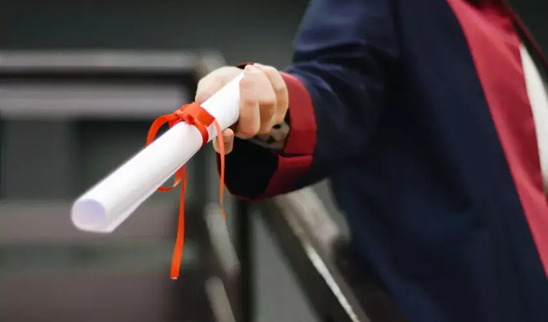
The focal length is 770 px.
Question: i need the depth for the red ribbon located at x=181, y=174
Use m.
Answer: About 0.845 meters.

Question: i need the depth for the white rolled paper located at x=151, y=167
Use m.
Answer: About 0.712 meters.

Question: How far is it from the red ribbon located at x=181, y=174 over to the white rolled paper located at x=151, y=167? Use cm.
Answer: About 13.3 centimeters.

